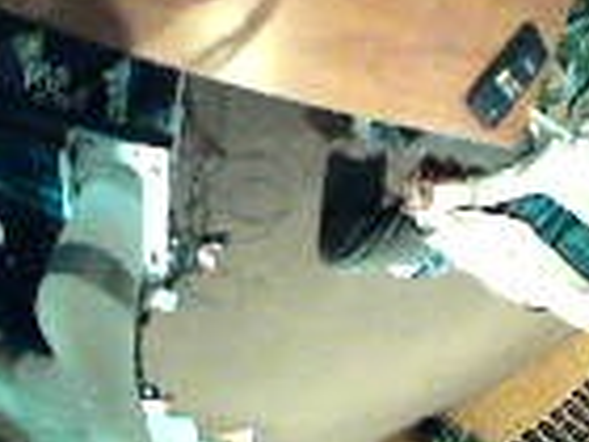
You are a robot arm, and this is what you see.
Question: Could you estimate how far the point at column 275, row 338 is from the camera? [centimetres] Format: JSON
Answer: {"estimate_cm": 189.4}

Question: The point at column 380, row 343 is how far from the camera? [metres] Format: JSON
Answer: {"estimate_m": 2.192}

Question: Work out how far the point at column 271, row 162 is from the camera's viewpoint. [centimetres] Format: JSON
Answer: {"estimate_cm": 119.3}

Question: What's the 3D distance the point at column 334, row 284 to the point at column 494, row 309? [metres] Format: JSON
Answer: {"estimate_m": 1.653}

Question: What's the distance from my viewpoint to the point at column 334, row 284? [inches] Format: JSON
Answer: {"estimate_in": 66.5}

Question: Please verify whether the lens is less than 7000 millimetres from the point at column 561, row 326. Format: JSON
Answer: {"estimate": true}

